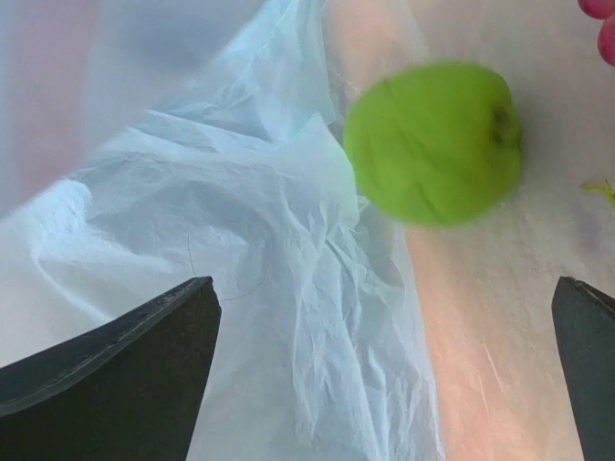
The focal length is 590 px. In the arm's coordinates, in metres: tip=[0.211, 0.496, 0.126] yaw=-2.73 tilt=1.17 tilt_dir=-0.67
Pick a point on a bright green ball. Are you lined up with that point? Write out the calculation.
Bright green ball: pixel (435, 141)
Where the gripper would land if it went straight down: (596, 278)
Error right in the image ≈ -0.041 m
Error up in the image ≈ 0.053 m
Image right, in the arm's axes = (cos(yaw), sin(yaw)) = (cos(-2.73), sin(-2.73)) = (-0.916, -0.400)
Image up, in the arm's axes = (-sin(yaw), cos(yaw)) = (0.400, -0.916)
Move = error right × image right + error up × image up = -0.041 × (-0.916, -0.400) + 0.053 × (0.400, -0.916) = (0.059, -0.032) m
Goal = tip + move = (0.211, 0.496) + (0.059, -0.032) = (0.270, 0.464) m
Distance to move = √(0.059² + (-0.032)²) = 0.067 m
Lined up (within 0.02 m)? 0.067 ≥ 0.02, so no
